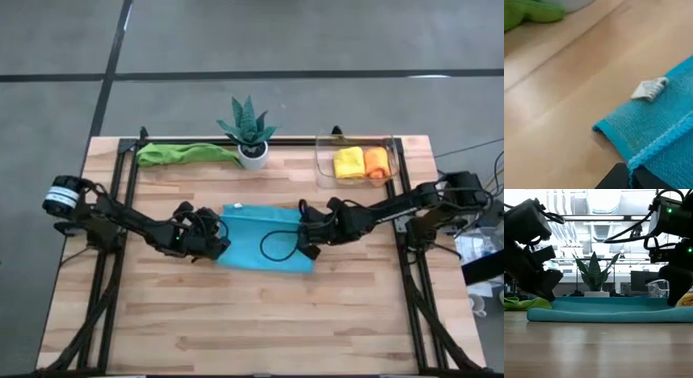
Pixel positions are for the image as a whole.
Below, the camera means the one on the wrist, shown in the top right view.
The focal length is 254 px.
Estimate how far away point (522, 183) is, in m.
0.16
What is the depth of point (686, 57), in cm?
19.2
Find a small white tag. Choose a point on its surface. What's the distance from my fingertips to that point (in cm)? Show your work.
Where the fingertips would meet: pixel (628, 174), depth ≈ 11.0 cm
Small white tag: pixel (650, 87), depth ≈ 17.2 cm
Ahead = object depth - fingertip depth = 17.2 - 11.0 = 6.2 cm
Right of the fingertips ≈ 2.0 cm
Down from the fingertips ≈ -4.8 cm
Straight-line distance = sqrt(ahead^2 + right^2 + down^2) = sqrt(6.2^2 + 2.0^2 + (-4.8)^2) = 8.1 cm
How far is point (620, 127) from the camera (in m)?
0.16
